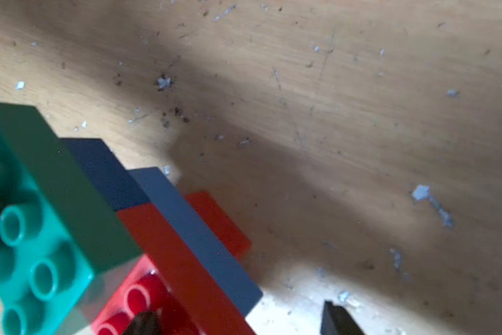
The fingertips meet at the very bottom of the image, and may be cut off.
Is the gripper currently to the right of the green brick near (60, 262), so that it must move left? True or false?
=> True.
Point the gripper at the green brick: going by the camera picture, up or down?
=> up
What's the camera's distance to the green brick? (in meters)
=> 0.082
